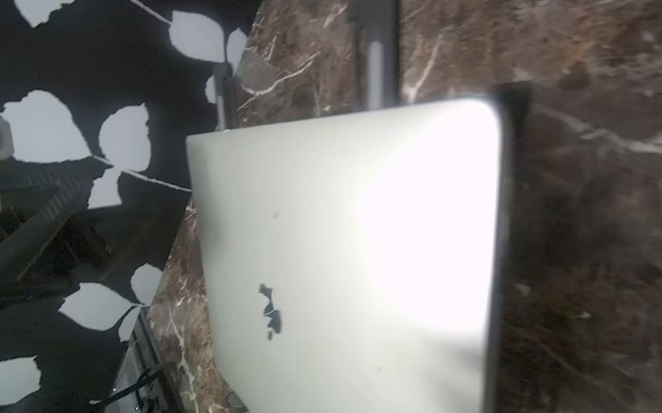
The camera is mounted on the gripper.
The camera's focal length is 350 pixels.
Who's closer to the camera, point (2,23) or point (592,241)? point (592,241)
How far is point (522,281) from me, looking through this camera? [millimeters] 164
How far does the camera sit from the lid near (346,275)? [millimeters] 152
